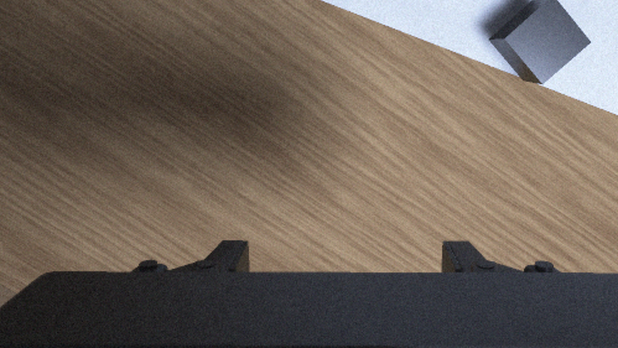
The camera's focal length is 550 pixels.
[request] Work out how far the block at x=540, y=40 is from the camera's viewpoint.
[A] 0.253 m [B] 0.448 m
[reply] [A]
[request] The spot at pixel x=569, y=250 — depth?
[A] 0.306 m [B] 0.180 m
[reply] [A]
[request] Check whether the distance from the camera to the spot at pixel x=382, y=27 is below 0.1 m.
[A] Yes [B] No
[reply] [B]
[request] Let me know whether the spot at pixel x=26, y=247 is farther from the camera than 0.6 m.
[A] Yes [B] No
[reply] [B]
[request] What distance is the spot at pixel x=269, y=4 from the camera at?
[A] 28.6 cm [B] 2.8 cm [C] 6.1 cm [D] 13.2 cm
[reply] [A]
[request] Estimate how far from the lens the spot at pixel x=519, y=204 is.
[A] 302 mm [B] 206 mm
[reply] [A]
